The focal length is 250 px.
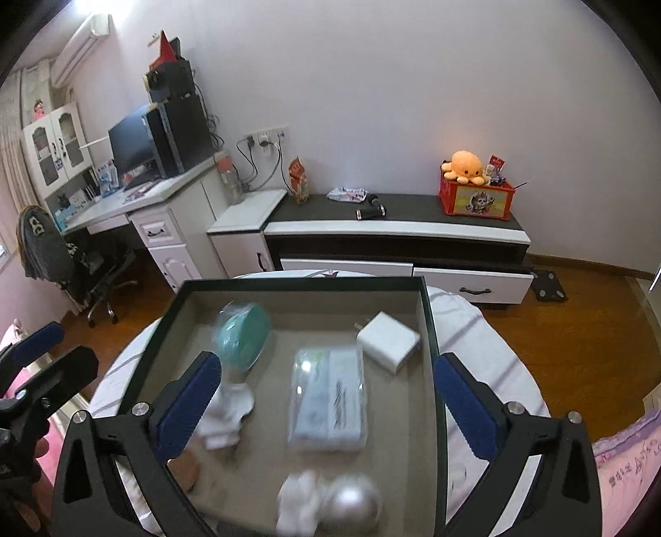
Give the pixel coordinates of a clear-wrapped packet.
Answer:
(331, 401)

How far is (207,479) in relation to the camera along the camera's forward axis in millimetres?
163

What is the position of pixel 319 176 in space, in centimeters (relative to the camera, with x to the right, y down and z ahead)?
(-3.5, -55.8, 125.1)

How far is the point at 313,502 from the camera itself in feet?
0.366

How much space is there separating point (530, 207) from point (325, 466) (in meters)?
1.575

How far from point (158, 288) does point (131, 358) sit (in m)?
1.630

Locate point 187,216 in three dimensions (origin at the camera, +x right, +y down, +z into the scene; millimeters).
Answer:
(-621, -300, 997)

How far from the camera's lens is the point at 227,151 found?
120.5 cm

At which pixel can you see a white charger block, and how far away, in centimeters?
[388, 341], 23.1 centimeters

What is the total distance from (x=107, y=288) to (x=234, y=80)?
5.478ft

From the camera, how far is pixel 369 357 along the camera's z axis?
0.245 meters

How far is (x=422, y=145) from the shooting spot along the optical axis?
1028mm

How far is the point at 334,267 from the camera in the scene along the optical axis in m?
1.135

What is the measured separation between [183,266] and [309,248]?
2.050ft

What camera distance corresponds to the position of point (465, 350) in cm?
23.1

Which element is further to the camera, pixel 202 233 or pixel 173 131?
pixel 202 233

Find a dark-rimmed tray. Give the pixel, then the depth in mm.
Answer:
(430, 331), 204 mm

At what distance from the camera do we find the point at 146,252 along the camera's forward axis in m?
1.967

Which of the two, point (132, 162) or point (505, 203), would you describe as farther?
point (132, 162)

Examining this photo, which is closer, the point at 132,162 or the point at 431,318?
the point at 431,318
